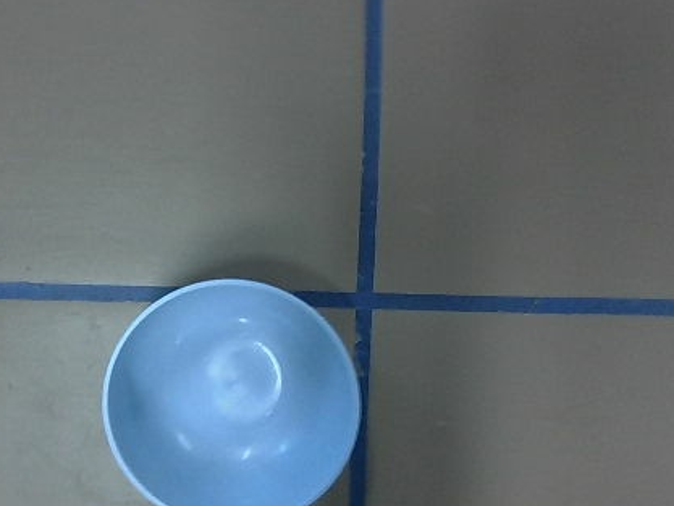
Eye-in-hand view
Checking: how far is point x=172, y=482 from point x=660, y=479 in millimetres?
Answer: 294 mm
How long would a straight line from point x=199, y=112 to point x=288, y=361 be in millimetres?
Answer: 151 mm
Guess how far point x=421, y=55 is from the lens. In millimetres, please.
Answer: 437 mm
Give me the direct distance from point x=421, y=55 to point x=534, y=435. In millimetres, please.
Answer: 234 mm
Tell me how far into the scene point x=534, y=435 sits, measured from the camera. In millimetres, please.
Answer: 459 mm
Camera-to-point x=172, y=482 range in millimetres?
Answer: 401 mm
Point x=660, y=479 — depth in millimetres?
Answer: 468 mm
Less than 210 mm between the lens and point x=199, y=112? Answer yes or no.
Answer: no
